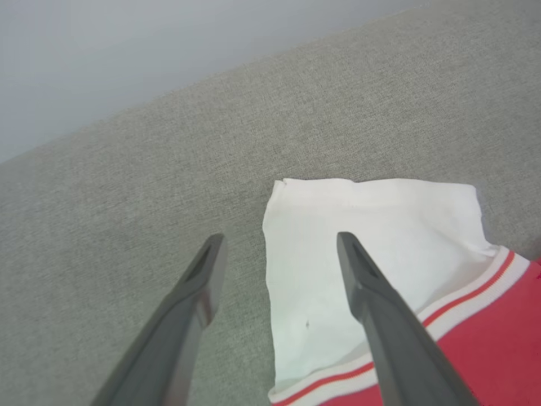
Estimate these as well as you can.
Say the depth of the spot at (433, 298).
Around 0.163 m.

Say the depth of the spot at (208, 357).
Around 0.168 m.

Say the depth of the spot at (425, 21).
Around 0.236 m.

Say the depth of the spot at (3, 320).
Around 0.190 m.

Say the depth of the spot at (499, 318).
Around 0.157 m.

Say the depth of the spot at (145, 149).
Around 0.217 m.

